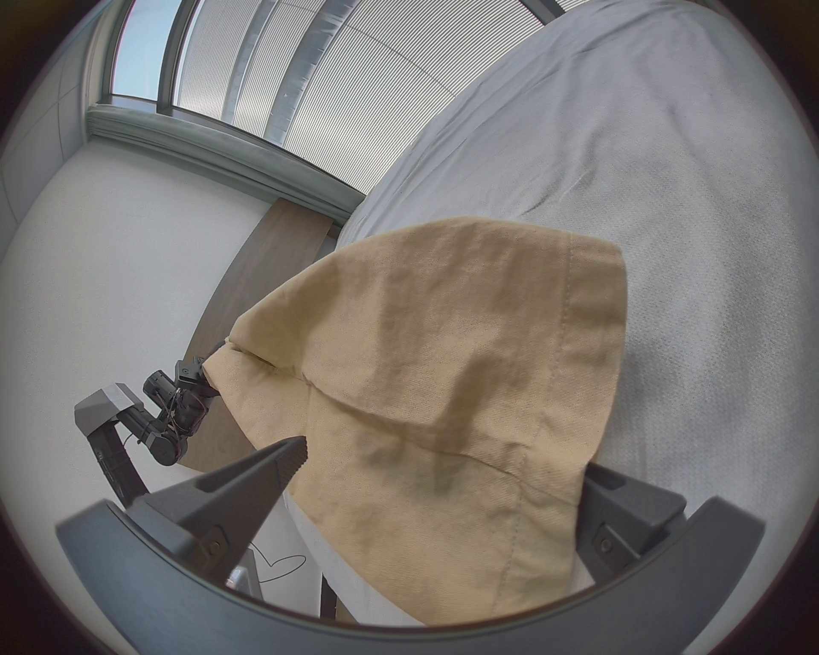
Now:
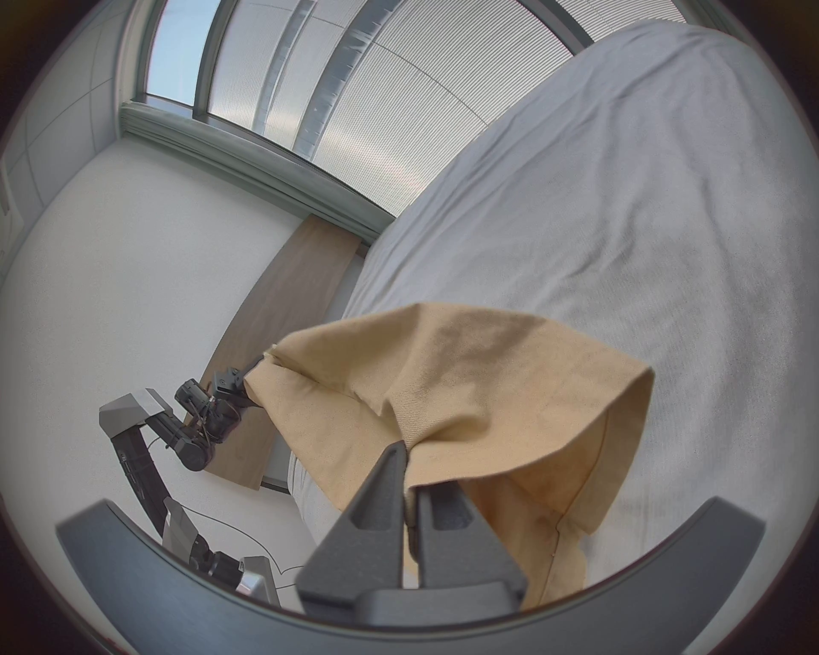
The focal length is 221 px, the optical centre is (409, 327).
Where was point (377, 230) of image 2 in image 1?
[349, 210]
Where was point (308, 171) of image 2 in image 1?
[276, 155]
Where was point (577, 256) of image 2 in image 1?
[535, 192]
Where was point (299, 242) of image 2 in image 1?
[268, 228]
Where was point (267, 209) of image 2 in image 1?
[236, 196]
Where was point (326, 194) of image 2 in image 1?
[295, 176]
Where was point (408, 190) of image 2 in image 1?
[380, 168]
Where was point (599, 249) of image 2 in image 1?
[557, 180]
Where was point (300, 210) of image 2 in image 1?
[268, 195]
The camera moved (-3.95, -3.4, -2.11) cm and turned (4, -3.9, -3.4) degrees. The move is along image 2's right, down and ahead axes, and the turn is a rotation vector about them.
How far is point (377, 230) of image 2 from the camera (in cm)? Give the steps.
Match in image 1: (349, 210)
Lens distortion: too large to triangulate
Depth ~ 133.7 cm
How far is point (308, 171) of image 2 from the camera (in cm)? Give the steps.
Match in image 1: (276, 155)
Lens distortion: too large to triangulate
Depth ~ 104.0 cm
